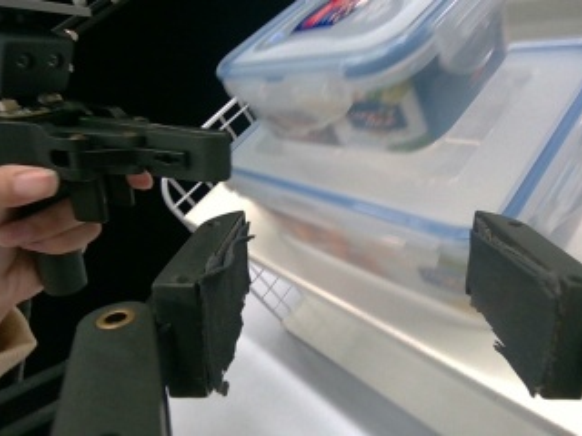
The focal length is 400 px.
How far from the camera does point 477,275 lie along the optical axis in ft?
0.299

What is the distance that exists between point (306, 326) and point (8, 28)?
1.230 feet

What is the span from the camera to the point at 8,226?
217mm

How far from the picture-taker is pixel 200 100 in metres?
1.213

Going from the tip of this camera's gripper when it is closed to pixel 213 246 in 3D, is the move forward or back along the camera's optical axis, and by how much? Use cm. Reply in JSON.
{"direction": "back", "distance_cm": 2.9}

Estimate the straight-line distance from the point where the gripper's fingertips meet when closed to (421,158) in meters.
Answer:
0.073

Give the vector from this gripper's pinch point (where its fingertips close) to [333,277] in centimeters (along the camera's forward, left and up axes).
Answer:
(12.0, -0.7, -2.6)

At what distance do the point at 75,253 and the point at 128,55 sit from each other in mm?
977

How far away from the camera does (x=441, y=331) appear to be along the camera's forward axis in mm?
174

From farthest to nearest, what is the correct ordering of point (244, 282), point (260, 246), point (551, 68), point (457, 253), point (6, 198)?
point (260, 246) → point (6, 198) → point (551, 68) → point (457, 253) → point (244, 282)

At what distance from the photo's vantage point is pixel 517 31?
1.423 meters

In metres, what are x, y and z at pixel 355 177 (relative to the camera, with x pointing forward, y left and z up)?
(0.179, -0.030, 0.019)

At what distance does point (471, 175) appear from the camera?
145 mm

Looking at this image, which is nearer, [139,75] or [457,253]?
[457,253]

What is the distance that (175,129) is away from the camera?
0.656 ft

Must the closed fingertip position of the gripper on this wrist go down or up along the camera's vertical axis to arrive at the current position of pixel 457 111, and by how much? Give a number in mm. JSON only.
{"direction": "up", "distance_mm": 54}

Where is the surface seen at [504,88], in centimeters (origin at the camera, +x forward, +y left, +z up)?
(16.8, -9.5, 5.8)

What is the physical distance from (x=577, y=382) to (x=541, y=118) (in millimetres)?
116

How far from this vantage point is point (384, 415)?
360 millimetres

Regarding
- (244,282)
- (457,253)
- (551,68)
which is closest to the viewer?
(244,282)

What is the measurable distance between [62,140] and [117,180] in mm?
53

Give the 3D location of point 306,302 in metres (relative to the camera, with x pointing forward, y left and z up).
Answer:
(0.488, -0.020, -0.104)

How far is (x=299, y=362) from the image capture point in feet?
1.473

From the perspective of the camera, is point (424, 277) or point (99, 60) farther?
point (99, 60)

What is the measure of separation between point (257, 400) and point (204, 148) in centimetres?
34.8

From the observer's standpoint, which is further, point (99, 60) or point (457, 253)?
point (99, 60)
